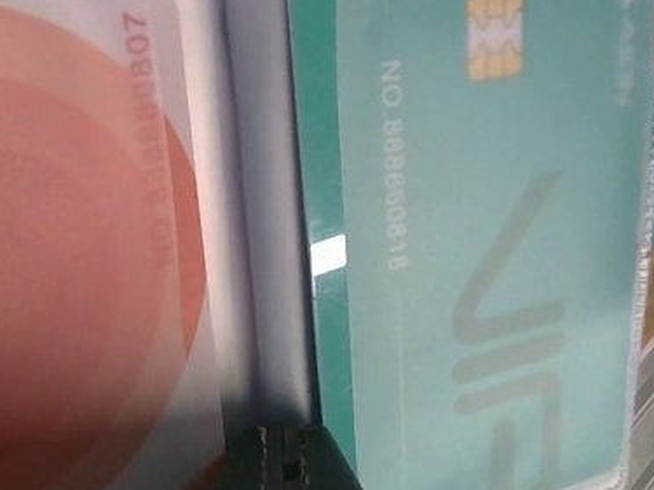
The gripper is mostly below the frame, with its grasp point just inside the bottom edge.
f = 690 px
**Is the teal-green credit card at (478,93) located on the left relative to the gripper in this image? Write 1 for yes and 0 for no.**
0

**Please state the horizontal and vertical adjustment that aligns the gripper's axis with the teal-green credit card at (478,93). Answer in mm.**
25 mm right, 49 mm up

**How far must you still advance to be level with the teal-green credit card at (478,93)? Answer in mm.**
15 mm

